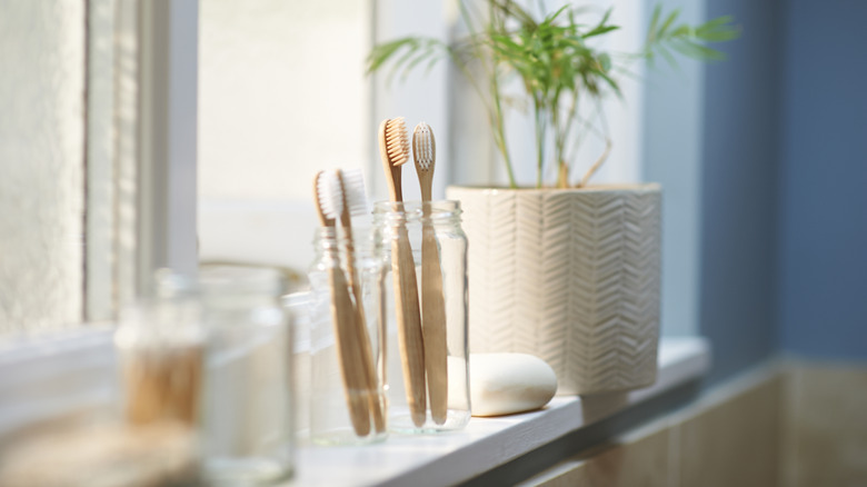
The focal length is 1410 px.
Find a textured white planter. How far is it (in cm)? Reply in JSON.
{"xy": [567, 279], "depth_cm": 99.2}
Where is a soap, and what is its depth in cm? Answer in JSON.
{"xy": [509, 384], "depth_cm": 93.2}
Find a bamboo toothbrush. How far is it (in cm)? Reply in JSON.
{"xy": [405, 275], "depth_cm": 85.9}
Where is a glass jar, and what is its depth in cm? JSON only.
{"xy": [425, 315], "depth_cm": 86.3}
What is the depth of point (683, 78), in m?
1.391
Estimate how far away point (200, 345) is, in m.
0.691
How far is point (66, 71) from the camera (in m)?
0.824
